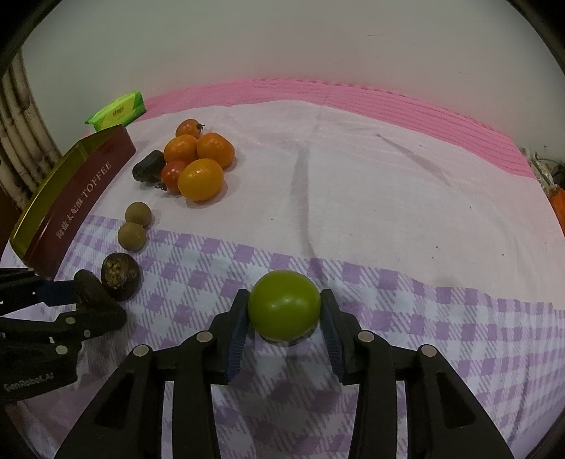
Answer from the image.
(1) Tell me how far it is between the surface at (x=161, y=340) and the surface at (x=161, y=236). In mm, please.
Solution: ~85 millimetres.
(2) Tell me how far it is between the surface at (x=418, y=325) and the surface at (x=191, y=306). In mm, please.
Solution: ~147 millimetres.
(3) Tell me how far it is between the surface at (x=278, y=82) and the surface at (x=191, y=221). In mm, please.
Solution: ~359 millimetres.
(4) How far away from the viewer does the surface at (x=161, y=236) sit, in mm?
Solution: ~162 millimetres.
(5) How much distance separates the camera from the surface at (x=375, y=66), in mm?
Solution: ~293 millimetres.
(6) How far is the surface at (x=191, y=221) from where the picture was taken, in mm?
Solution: ~168 millimetres.
